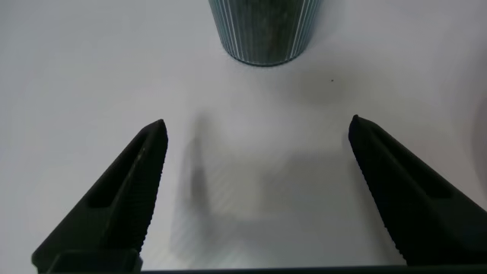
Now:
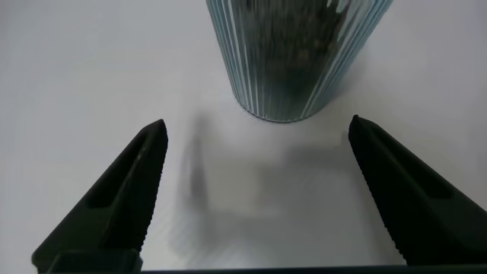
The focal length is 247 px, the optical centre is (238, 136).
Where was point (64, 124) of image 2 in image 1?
[67, 77]
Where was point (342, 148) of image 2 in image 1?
[319, 88]
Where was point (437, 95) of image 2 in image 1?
[407, 43]
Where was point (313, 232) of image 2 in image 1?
[292, 159]
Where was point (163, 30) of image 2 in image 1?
out of view
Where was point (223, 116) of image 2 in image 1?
[212, 66]
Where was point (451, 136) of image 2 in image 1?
[418, 76]
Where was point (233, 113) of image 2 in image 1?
[221, 63]
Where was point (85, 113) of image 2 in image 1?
[86, 67]
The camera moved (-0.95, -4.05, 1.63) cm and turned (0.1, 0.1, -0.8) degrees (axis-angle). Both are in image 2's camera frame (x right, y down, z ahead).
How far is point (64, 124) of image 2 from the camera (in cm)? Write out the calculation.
In image 1: (67, 77)
Lens distortion: small
Without the rotation = (67, 77) rotated by (-0.1, -0.1, 0.8) degrees = (67, 75)
Disparity in y = 75 - 124 = -49 px
Pixels from centre = 75 - 136 = -61 px
Depth = (focal length * move down - pixels from centre * move ahead) / disparity = (247 * (-4.05) - (-61) * 1.63) / (-49) = (-1000.35 - (-99.43)) / (-49) = -900.92 / (-49) = 18.4 cm
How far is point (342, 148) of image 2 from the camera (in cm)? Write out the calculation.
In image 1: (319, 88)
Lens distortion: small
Without the rotation = (319, 88) rotated by (-0.1, -0.1, 0.8) degrees = (319, 90)
Disparity in y = 90 - 148 = -58 px
Pixels from centre = 90 - 136 = -46 px
Depth = (focal length * move down - pixels from centre * move ahead) / disparity = (247 * (-4.05) - (-46) * 1.63) / (-58) = (-1000.35 - (-74.98)) / (-58) = -925.37 / (-58) = 16.0 cm
